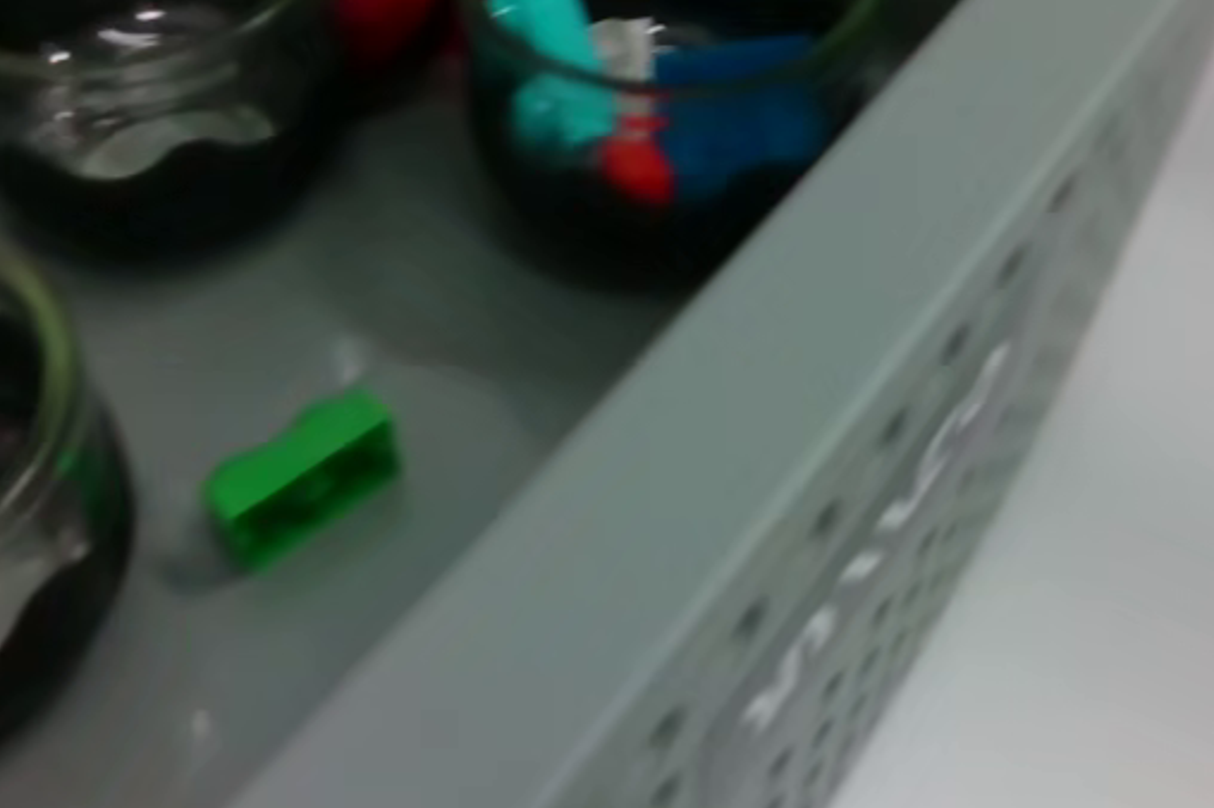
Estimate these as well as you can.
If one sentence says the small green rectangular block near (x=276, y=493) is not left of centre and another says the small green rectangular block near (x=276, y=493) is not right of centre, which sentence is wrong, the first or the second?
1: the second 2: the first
2
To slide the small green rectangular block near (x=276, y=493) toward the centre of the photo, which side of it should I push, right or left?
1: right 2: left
2
